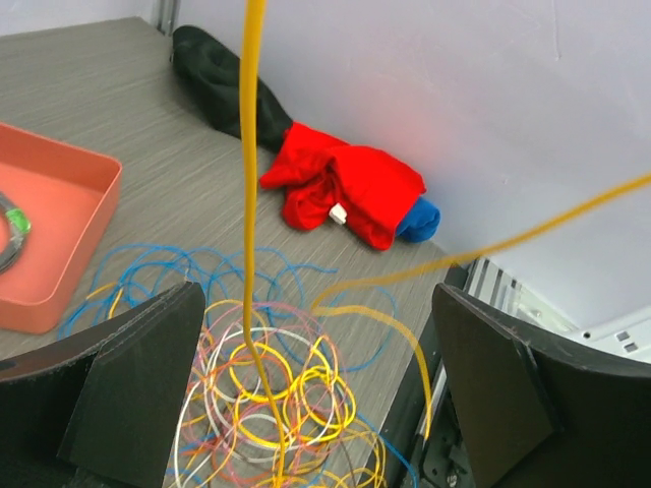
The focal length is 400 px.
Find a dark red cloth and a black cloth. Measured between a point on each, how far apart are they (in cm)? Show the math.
Dark red cloth: pixel (323, 172), depth ≈ 55.3 cm
Black cloth: pixel (204, 63), depth ≈ 56.2 cm
Offset in the image plane ≈ 23.1 cm
Depth offset = 56.2 − 55.3 = 0.9 cm
Straight-line distance = √(offset in the image plane² + depth offset²) = √(23.1² + 0.9²) = 23.1 cm
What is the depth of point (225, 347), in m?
0.411
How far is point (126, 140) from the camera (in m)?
0.521
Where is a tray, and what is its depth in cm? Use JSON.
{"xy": [64, 185], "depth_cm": 43.9}
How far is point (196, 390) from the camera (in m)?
0.373
